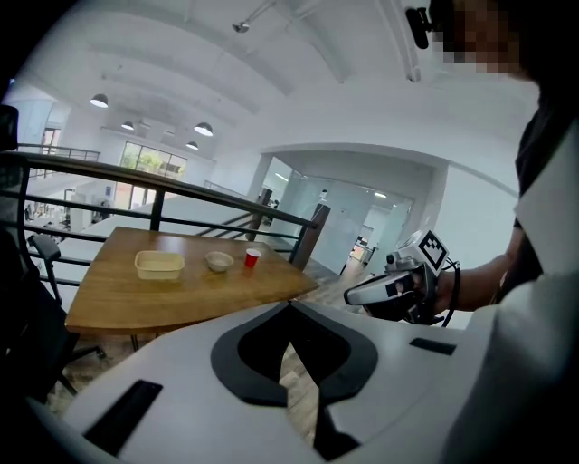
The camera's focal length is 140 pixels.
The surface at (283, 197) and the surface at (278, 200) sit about 234 millimeters from each other.
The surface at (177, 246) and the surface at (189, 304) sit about 363 millimeters from each other.
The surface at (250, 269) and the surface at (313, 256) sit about 3382 millimeters from each other.
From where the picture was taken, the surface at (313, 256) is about 3879 millimeters away.
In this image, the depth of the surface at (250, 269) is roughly 659 millimeters.
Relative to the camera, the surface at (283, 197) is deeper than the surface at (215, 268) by 3893 millimeters.
